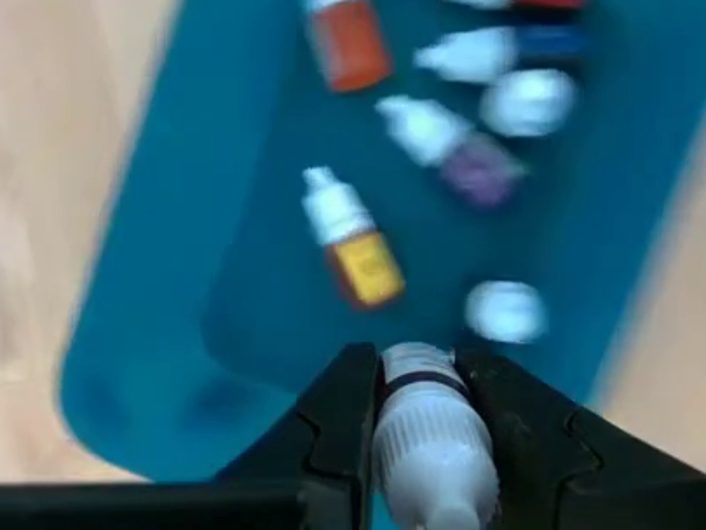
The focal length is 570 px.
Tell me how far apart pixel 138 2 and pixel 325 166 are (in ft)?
0.300

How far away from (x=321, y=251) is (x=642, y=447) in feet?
0.468

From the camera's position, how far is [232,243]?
202mm

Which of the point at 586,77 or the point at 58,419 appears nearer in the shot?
the point at 586,77

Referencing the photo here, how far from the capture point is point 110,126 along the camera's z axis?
0.207 metres

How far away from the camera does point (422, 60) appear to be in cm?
18.6

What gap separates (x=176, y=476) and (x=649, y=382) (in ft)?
0.556

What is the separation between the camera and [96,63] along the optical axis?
0.674ft

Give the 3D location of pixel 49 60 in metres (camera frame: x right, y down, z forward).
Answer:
(-0.113, -0.076, 0.208)

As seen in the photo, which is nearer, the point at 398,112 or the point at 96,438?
the point at 398,112

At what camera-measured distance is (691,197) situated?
0.182m

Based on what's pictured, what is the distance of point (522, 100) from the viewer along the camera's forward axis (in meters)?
0.175

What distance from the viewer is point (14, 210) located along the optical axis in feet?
0.703

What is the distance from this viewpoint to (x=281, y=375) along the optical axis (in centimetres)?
20.5

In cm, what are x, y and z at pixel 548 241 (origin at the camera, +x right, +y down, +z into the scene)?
(6.5, -0.8, 18.7)

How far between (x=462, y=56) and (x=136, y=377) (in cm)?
16.1

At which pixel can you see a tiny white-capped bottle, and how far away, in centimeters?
[429,447], 7.0 centimeters

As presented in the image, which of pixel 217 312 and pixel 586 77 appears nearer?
pixel 586 77
